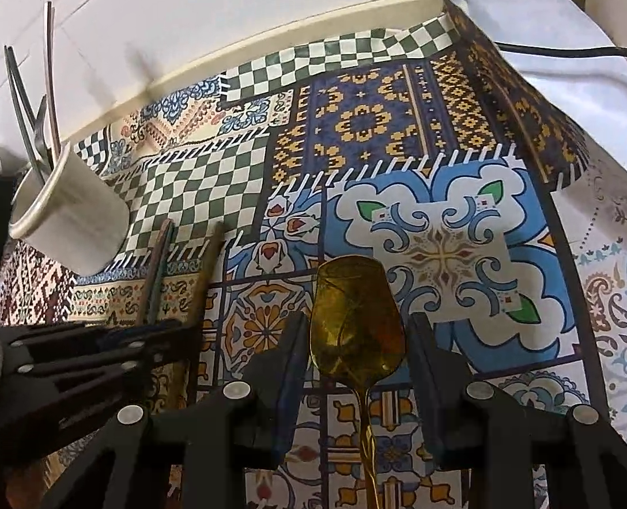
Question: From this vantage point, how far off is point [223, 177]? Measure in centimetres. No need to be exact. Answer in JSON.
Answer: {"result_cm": 27}

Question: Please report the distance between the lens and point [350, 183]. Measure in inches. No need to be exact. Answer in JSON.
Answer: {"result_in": 9}

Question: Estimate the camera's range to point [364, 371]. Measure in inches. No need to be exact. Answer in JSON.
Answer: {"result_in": 4}

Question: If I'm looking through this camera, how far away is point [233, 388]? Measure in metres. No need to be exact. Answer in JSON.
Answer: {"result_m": 0.08}

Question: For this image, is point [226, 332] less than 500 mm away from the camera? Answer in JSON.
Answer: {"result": true}

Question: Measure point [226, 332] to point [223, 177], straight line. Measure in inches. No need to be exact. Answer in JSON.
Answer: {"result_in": 5}

